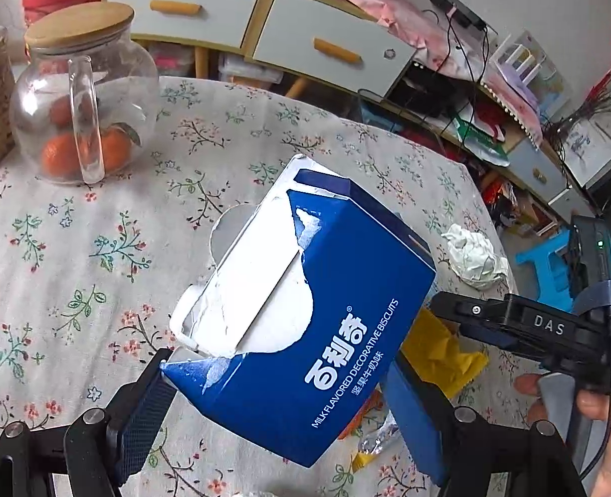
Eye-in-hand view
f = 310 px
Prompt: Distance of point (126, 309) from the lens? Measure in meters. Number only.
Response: 0.172

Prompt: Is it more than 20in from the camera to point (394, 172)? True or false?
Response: false

